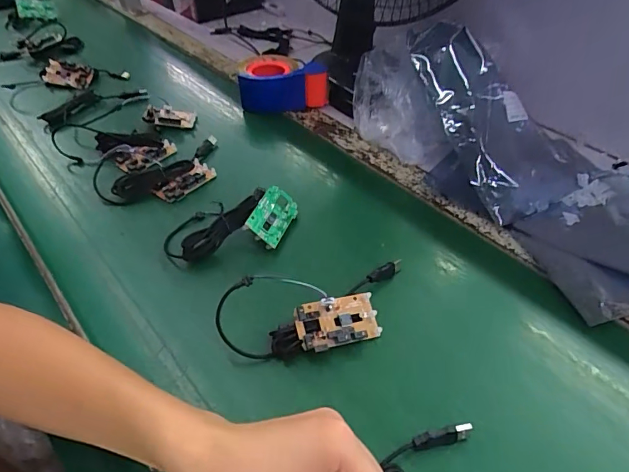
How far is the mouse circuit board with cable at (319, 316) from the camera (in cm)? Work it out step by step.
Edges: (217, 329), (400, 261)
Physical size ≈ 18.8 cm
Size in pixels = sqrt((400 - 217)^2 + (329 - 261)^2) = 195 px
Focal length ≈ 440 px
Distance = focal length * physical size / size in pixels = 440 * 18.8 / 195 = 42.4 cm
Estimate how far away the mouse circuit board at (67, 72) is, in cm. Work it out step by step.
Edges: (42, 70), (93, 79)
Physical size ≈ 9.5 cm
Size in pixels = sqrt((93 - 42)^2 + (79 - 70)^2) = 52 px
Distance = focal length * physical size / size in pixels = 440 * 9.5 / 52 = 80.4 cm
